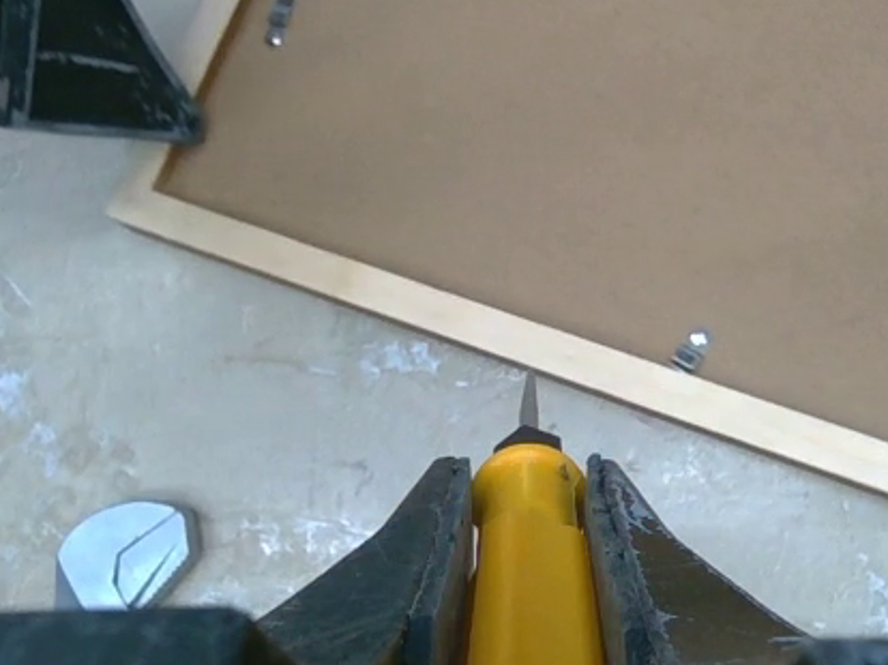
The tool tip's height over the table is 172 mm.
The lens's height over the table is 320 mm.
